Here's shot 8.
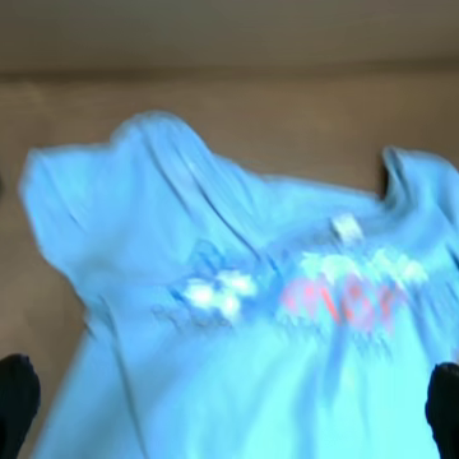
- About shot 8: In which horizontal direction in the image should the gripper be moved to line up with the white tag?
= right
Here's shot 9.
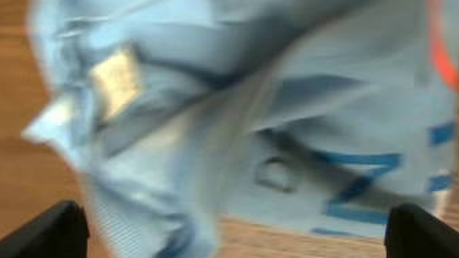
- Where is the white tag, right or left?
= left
